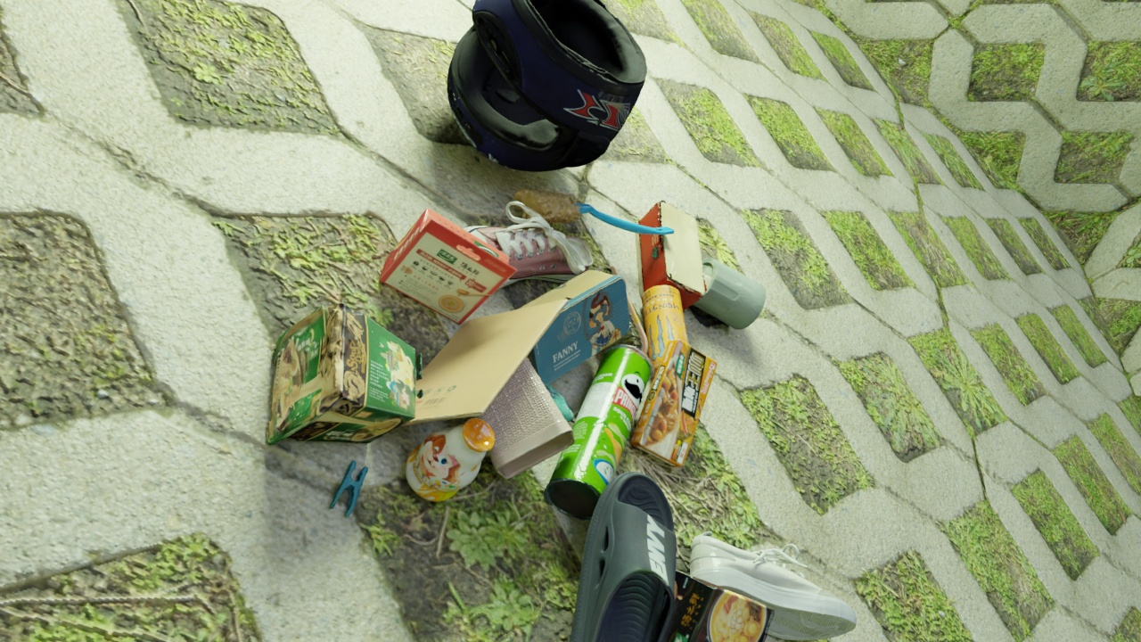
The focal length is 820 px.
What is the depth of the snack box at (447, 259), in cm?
93.7
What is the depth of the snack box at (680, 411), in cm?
108.5
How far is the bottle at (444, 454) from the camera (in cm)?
81.5
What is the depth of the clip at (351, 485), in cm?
78.5
